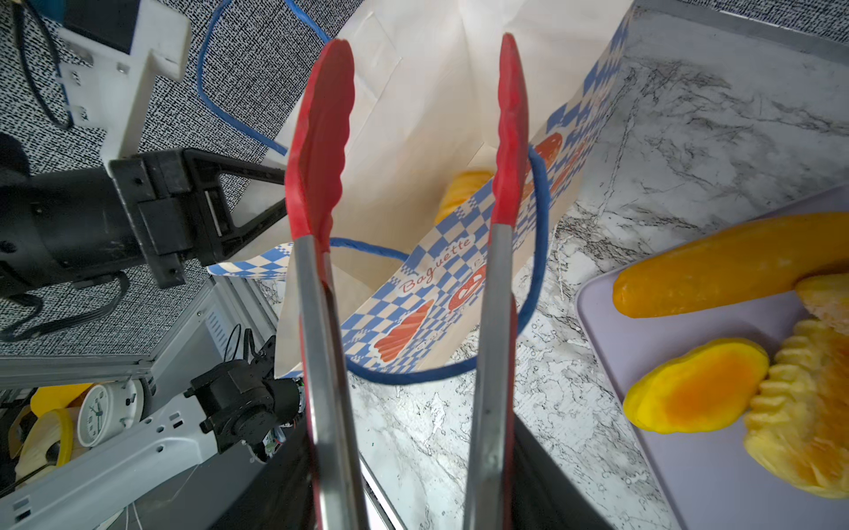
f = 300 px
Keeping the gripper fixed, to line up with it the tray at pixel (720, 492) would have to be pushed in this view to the left.
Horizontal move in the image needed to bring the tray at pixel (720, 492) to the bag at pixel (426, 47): left.
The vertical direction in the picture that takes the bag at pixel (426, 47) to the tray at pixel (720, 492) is down.
